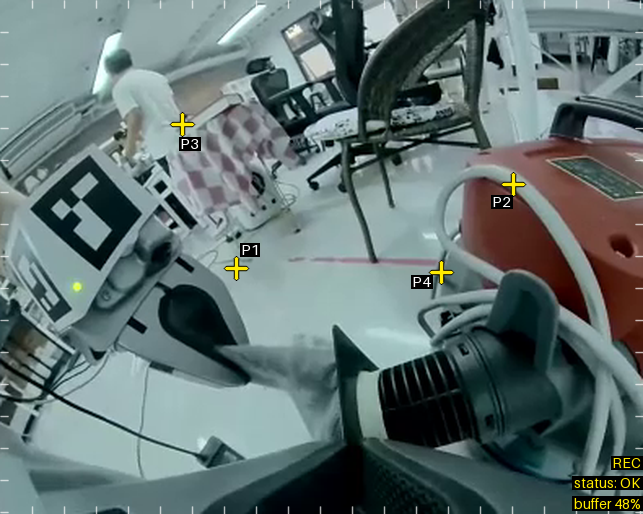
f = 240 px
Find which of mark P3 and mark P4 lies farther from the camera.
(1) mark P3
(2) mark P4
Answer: (1)
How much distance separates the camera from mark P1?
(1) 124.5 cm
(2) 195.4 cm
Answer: (1)
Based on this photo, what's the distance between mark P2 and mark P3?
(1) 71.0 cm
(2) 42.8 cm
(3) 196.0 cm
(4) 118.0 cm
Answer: (4)
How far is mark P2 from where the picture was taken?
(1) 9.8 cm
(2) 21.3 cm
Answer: (1)
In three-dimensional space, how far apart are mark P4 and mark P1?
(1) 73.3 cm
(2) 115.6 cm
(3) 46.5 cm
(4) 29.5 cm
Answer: (2)
